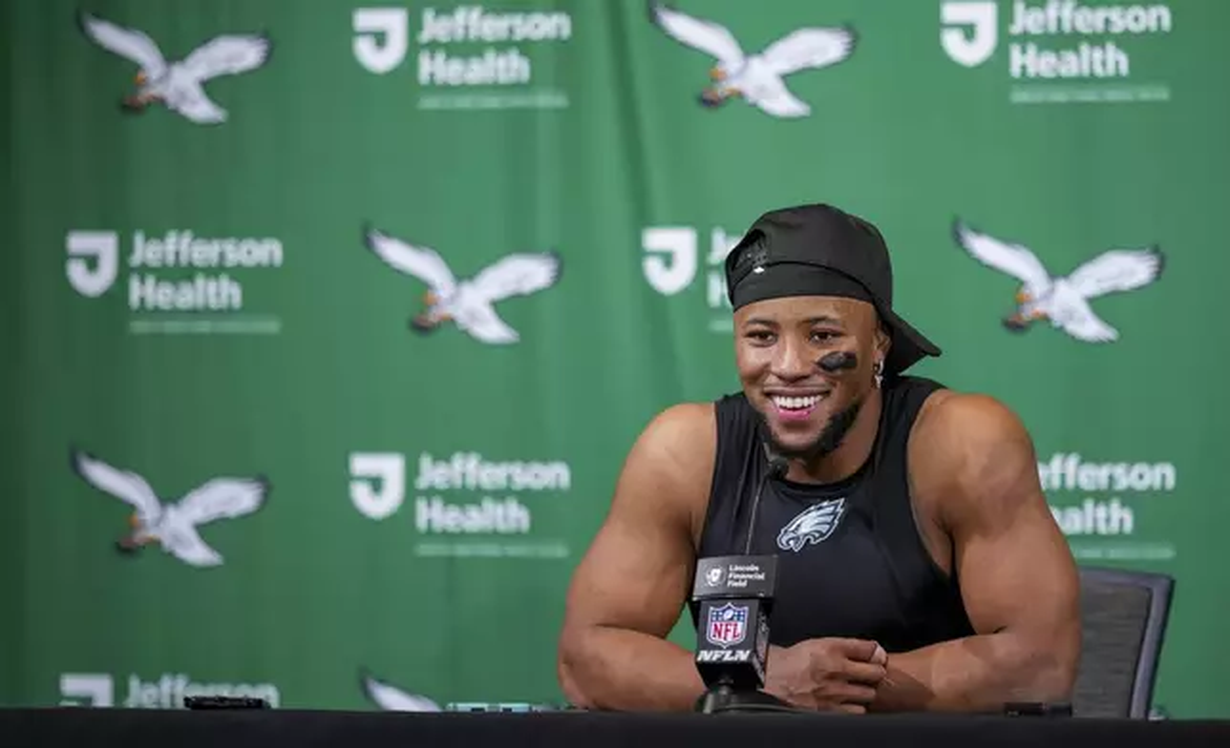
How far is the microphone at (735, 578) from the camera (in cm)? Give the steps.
Opposite edges: (762, 449), (775, 711)
True span across the view ≈ 30.4 cm
Apparent span = √((775 − 762)² + (711 − 449)²) = 262 px
Focal length ≈ 3760 px
Depth = focal length × true span ÷ apparent span = 3760 × 30.4 ÷ 262 = 436.3 cm
